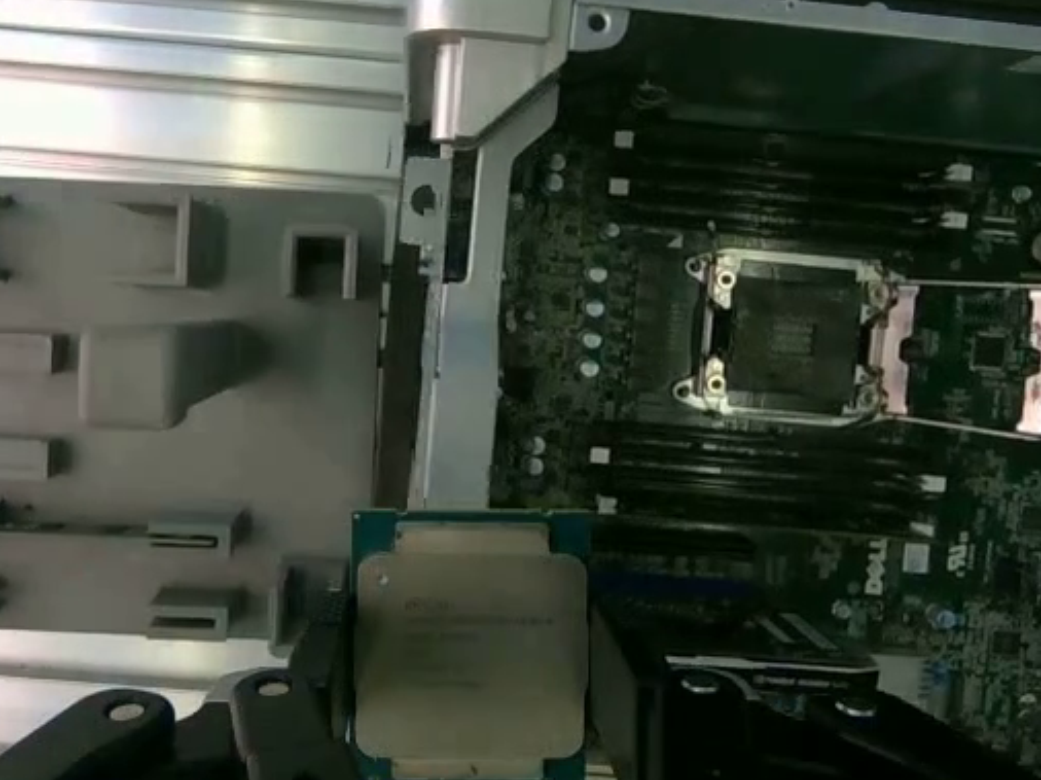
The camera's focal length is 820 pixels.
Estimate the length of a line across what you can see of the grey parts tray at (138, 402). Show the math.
Actual size ≈ 20.3 cm
Opposite edges: (115, 631), (136, 187)
Size in pixels = √((136 - 115)² + (631 - 187)²) = 444 px
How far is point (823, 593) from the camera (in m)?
0.368
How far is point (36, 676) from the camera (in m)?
0.380
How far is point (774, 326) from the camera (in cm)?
36.3
